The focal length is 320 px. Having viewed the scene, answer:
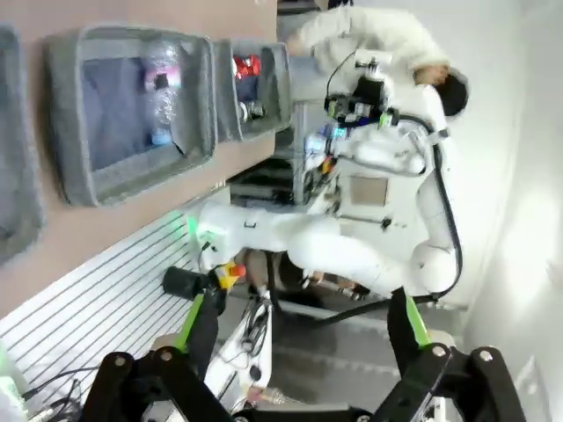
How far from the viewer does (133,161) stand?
0.46m

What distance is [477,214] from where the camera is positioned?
327.9cm

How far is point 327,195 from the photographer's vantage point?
2.40 metres

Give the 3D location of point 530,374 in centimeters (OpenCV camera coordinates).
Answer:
(195.9, 127.1, 176.3)

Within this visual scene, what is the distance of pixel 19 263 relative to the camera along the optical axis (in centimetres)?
28.7

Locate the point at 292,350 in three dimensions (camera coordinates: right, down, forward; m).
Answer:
(0.092, 1.628, 3.639)

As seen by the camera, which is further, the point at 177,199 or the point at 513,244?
the point at 513,244

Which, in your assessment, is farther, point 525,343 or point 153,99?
point 525,343

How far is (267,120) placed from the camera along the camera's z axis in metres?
0.83

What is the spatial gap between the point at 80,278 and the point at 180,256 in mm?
350

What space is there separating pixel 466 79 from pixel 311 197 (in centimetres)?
228.4

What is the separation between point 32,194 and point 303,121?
5.776 ft

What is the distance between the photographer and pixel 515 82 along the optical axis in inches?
100.67

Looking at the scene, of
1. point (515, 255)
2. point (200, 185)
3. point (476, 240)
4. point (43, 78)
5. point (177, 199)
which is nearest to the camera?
point (43, 78)

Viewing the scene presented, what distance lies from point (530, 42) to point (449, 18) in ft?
2.98

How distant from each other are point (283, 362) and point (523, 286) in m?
2.73

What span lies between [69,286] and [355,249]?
65.9 cm

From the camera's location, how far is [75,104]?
26.5 centimetres

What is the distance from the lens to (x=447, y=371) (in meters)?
0.09

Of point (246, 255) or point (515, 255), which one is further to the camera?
point (515, 255)

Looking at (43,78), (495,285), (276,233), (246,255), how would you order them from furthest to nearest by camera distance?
(495,285)
(246,255)
(276,233)
(43,78)

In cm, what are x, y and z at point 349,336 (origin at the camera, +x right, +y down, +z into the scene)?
(79.8, 148.2, 369.4)

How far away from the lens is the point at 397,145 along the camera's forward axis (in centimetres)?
186.7
